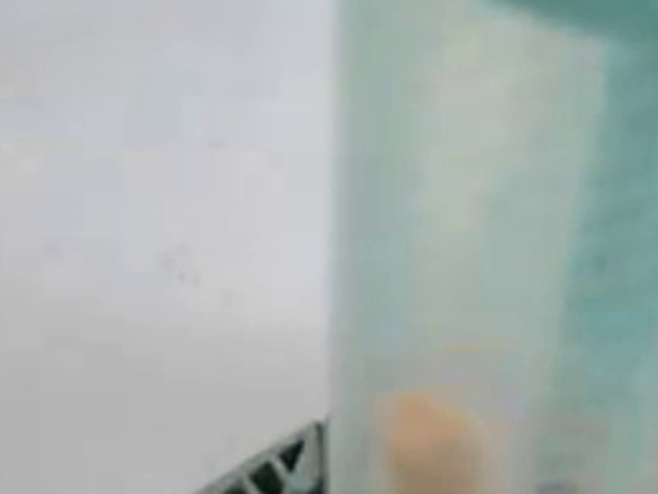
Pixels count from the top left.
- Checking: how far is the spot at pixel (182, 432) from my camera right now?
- 10.8 inches
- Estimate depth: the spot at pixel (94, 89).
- 14.3 inches
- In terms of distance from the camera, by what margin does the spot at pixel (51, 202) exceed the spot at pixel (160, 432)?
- 2.2 inches
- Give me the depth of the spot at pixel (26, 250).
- 12.5 inches
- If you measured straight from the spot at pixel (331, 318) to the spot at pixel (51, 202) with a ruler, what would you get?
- 3.6 inches
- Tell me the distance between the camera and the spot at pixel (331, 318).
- 11.6 inches
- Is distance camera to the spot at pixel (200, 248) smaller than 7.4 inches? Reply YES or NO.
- NO
